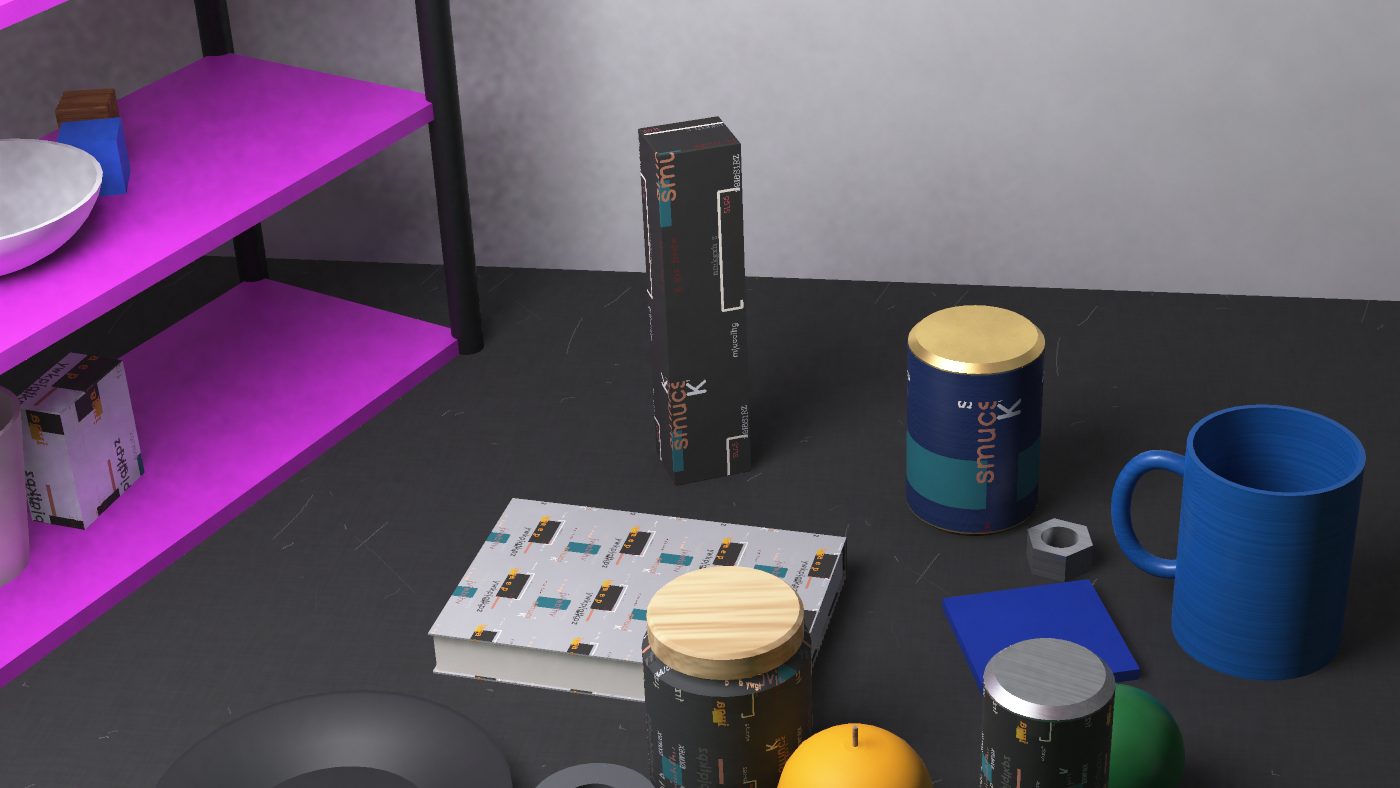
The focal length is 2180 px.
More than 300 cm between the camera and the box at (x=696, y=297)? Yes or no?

no

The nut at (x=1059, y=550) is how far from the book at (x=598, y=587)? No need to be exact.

Roughly 25 cm.

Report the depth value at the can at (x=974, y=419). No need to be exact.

The depth is 116 cm.

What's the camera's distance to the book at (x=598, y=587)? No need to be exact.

Estimated at 113 cm.

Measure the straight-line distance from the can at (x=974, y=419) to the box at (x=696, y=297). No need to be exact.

My estimate is 17 cm.

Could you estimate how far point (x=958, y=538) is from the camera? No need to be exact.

Estimated at 121 cm.

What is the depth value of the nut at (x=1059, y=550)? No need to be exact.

It's 116 cm away.

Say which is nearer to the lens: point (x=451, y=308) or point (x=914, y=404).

Point (x=914, y=404) is closer.

